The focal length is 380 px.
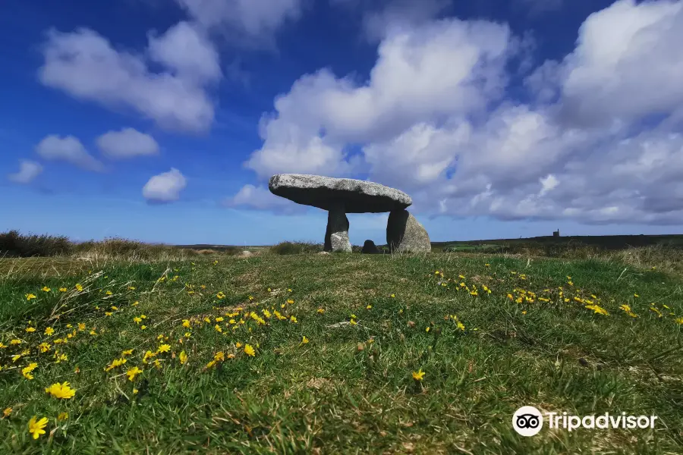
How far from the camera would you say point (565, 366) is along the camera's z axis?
11.1 feet

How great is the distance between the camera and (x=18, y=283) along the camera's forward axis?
22.5 ft

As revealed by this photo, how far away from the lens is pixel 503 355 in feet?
11.6

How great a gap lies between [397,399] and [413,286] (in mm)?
3593

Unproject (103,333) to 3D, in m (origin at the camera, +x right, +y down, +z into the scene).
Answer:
(-3.07, 1.37, 4.93)

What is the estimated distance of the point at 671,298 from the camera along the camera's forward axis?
668cm

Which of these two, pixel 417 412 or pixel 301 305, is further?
pixel 301 305

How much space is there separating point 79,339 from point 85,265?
4890 millimetres

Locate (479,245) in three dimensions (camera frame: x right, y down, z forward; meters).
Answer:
(8.24, 1.07, 22.86)

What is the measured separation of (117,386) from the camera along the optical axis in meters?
3.04

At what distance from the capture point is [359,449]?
224 centimetres

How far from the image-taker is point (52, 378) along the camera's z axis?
3.70 meters

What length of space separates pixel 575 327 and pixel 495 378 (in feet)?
6.80

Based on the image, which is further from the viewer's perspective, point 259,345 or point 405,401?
point 259,345

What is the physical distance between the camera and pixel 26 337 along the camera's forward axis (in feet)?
15.7

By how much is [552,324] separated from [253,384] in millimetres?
3463

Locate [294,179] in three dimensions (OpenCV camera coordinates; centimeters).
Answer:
(-188, -194, 1537)

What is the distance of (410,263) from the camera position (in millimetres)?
8445

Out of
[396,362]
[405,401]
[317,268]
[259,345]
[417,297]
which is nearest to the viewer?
[405,401]

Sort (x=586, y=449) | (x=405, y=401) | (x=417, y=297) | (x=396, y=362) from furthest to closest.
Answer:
1. (x=417, y=297)
2. (x=396, y=362)
3. (x=405, y=401)
4. (x=586, y=449)

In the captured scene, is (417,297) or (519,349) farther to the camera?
(417,297)

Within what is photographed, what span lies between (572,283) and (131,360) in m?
6.70

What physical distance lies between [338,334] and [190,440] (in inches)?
82.5
